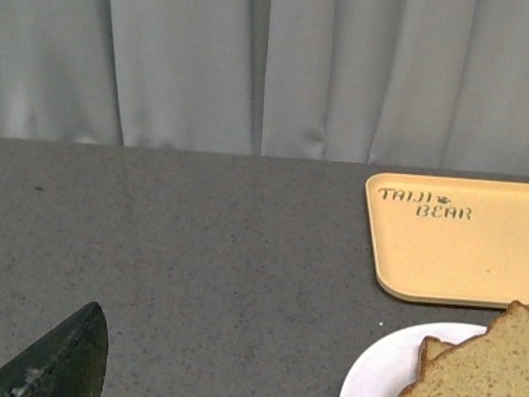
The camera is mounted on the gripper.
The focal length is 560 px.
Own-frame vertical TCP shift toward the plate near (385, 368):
Down.
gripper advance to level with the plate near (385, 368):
22.7 cm.
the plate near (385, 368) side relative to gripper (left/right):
Right.
